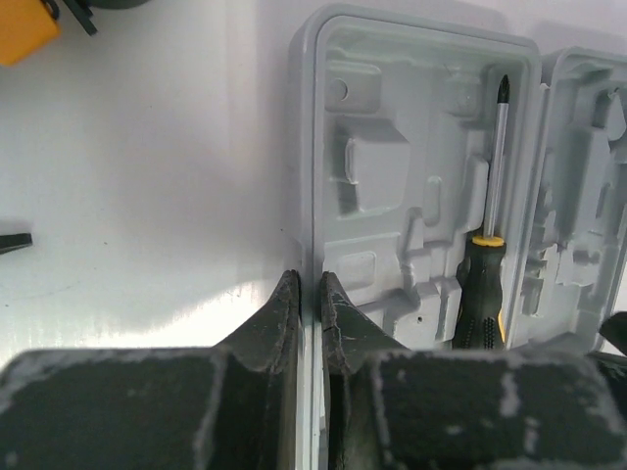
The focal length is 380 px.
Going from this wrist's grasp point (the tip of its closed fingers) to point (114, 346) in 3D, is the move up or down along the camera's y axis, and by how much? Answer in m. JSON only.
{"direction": "down", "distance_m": 0.020}

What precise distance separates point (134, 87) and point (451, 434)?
125 mm

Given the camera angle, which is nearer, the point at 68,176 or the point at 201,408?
the point at 201,408

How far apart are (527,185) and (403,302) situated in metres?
0.086

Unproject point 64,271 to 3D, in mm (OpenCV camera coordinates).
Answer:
(-80, 11, 120)

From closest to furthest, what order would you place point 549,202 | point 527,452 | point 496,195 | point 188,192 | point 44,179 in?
point 527,452 → point 44,179 → point 188,192 → point 496,195 → point 549,202

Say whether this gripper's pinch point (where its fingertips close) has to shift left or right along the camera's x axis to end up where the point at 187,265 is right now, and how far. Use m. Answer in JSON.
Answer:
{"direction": "left", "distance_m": 0.045}

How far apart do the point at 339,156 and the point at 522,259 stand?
4.92 inches

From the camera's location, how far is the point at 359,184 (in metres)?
0.143

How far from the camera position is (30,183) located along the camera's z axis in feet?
0.360

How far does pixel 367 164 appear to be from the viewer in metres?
0.143

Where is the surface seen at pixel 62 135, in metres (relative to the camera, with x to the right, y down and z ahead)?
(-0.075, -0.029, 0.111)

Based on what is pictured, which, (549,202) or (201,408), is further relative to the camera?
(549,202)

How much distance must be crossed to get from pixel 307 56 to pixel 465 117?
8.8 centimetres

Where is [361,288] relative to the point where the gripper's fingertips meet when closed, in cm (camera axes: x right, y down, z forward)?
(2.2, 0.5, 2.1)

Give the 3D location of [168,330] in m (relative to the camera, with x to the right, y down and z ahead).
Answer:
(-0.055, 0.035, 0.141)

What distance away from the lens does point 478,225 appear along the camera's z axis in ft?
0.610

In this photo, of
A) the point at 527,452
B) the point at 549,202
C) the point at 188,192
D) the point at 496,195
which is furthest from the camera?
the point at 549,202

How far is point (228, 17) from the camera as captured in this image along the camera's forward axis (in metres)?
0.124

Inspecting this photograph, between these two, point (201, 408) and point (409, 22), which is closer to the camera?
point (201, 408)

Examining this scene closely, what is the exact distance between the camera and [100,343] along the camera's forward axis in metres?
0.130

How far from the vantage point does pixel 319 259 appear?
141 millimetres

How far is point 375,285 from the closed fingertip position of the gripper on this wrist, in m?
0.038

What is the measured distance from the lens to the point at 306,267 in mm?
140

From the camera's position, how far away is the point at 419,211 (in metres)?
0.175

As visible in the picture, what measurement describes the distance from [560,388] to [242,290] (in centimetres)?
13.0

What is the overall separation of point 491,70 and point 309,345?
146 mm
